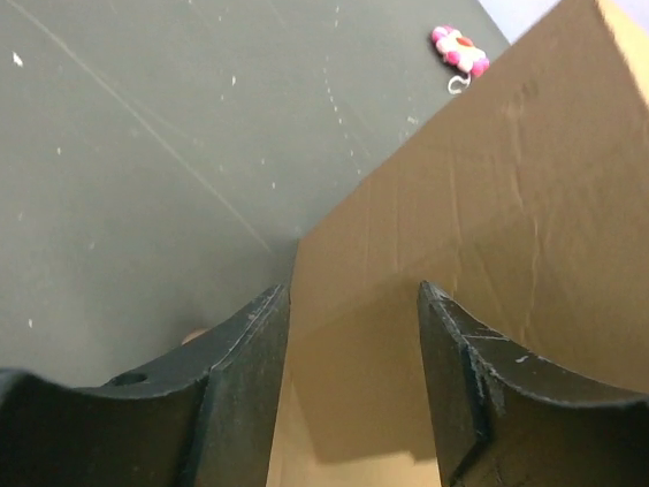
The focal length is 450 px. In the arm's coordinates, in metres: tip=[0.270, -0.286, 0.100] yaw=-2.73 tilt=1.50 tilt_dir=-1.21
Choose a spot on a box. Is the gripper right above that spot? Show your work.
Box: pixel (535, 200)
Spot straight below the gripper: (250, 367)
Gap right in the image ≈ 0.018 m
Gap up in the image ≈ 0.006 m
Image right, in the arm's axes = (cos(yaw), sin(yaw)) = (cos(-2.73), sin(-2.73)) = (-0.916, -0.400)
Image up, in the arm's axes = (-sin(yaw), cos(yaw)) = (0.400, -0.916)
Move = gap right * image right + gap up * image up = 0.018 * (-0.916, -0.400) + 0.006 * (0.400, -0.916) = (-0.014, -0.013) m
New position = tip + move = (0.270, -0.286) + (-0.014, -0.013) = (0.256, -0.299) m
Length of the move = sqrt((-0.014)^2 + (-0.013)^2) = 0.019 m
Lined up (within 0.02 m)? 0.019 < 0.02, so yes
